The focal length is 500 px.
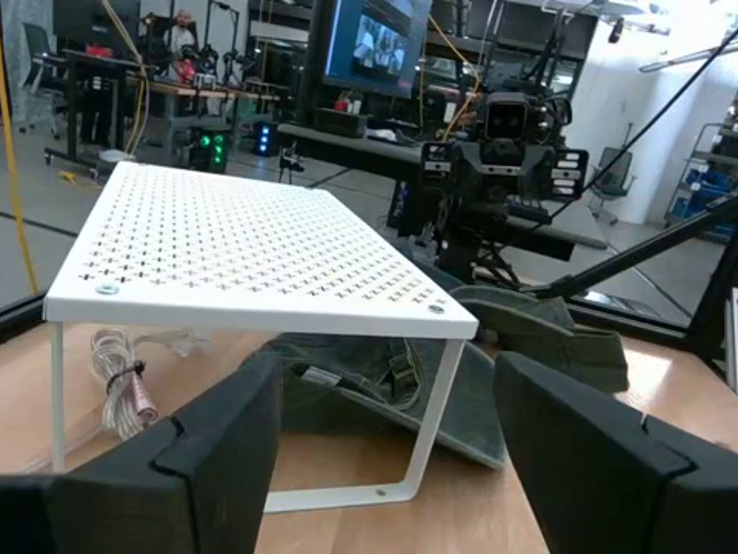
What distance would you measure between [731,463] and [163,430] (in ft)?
0.24

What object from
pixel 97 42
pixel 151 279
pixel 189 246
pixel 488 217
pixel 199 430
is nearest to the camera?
pixel 199 430

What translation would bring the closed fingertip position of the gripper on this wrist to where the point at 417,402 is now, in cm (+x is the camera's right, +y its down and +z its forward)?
(3.2, 7.3, 26.3)

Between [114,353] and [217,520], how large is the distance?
0.35m

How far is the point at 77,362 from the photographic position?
38.4cm

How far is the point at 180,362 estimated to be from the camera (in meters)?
0.42

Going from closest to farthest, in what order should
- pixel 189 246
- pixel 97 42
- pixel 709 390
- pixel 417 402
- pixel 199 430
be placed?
pixel 199 430 → pixel 189 246 → pixel 417 402 → pixel 709 390 → pixel 97 42

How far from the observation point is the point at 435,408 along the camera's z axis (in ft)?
1.02

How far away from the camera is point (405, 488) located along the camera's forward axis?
336mm

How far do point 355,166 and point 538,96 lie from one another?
723 mm

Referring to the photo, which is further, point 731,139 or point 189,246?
point 731,139

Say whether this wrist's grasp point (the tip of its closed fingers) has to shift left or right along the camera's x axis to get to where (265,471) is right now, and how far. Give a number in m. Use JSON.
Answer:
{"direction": "left", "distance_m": 0.023}

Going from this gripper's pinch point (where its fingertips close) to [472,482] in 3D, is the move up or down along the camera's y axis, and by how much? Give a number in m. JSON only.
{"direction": "down", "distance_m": 0.131}

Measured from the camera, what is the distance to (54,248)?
237.6 centimetres

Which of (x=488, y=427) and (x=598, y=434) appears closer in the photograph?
(x=598, y=434)

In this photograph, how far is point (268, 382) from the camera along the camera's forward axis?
89 millimetres

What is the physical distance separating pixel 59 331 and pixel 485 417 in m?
0.31

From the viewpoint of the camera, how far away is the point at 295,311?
0.24 m

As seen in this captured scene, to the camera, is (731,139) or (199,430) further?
(731,139)

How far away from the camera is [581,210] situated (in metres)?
1.37

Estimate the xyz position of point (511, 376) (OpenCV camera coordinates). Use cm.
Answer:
(2.8, 2.0, 9.9)

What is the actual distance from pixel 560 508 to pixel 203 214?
1.057 ft

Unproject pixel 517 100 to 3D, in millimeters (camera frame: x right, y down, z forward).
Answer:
(161, -192, 553)

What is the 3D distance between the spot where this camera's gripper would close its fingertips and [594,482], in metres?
0.05

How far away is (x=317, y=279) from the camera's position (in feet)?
0.94

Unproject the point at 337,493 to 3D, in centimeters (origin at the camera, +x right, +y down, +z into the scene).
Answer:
(-2.1, 14.1, 32.3)

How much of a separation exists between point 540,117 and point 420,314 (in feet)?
1.27
